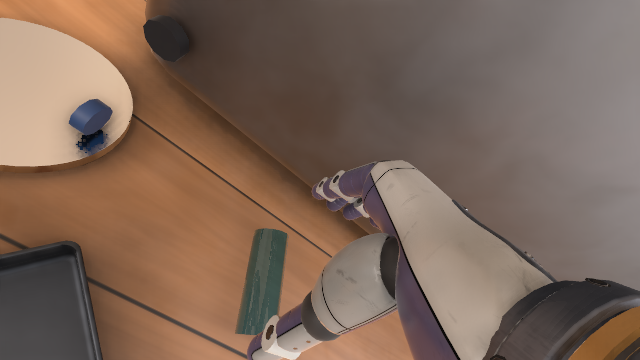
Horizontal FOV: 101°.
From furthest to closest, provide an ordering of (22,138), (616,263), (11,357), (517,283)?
(616,263) > (22,138) > (11,357) > (517,283)

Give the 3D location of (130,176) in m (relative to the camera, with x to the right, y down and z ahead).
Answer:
(-0.166, -0.003, 0.234)

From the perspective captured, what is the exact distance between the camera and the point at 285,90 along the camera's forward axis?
22.7 centimetres

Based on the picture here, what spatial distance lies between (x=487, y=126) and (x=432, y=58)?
0.066 meters

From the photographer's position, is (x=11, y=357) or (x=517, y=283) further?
(x=11, y=357)

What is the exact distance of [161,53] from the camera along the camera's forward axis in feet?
0.720

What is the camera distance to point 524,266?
0.233 ft

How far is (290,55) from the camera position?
0.664 ft

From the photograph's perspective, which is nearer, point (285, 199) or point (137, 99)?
point (137, 99)

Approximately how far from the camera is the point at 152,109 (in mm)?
267

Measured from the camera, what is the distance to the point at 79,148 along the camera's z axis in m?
0.209

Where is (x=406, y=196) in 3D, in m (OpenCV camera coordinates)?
(0.034, 0.007, 0.105)

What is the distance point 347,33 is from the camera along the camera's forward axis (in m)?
0.178

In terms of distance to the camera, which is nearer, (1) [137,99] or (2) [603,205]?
(2) [603,205]

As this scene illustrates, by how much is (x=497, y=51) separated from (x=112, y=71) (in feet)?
1.018

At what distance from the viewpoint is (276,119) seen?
0.253 metres

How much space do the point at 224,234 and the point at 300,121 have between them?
134mm

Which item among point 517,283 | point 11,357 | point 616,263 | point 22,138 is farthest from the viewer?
point 616,263

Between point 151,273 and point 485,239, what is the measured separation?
0.786 ft

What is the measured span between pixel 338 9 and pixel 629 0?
0.472 feet

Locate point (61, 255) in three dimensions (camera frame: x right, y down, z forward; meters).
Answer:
(-0.180, 0.053, 0.186)

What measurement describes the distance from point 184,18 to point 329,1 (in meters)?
0.120

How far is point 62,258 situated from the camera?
18.7 centimetres
